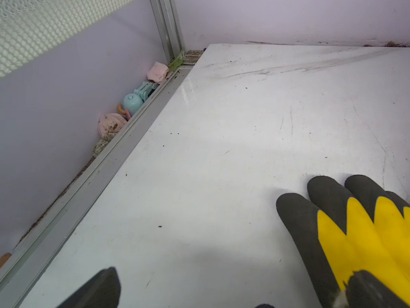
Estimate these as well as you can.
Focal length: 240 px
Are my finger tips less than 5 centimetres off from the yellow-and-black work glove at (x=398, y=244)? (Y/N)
N
